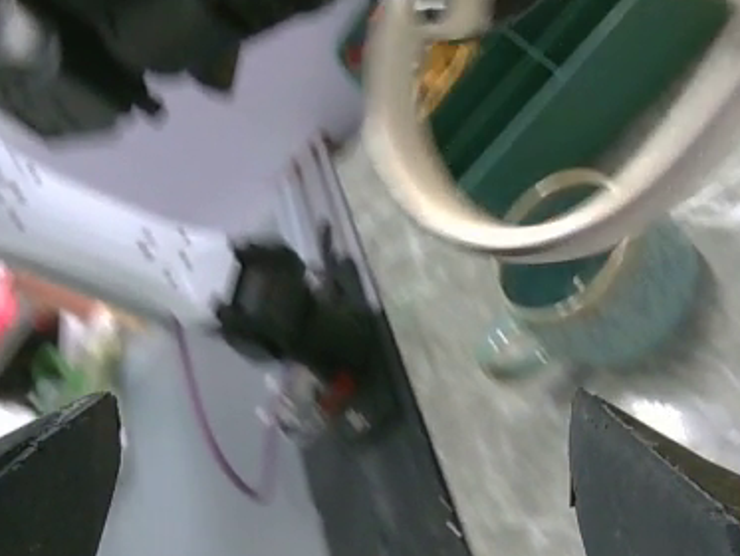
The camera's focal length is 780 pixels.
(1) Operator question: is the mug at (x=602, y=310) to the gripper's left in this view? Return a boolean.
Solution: false
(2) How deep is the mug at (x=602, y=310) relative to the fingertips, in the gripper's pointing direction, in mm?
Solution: 191mm along the approach axis.
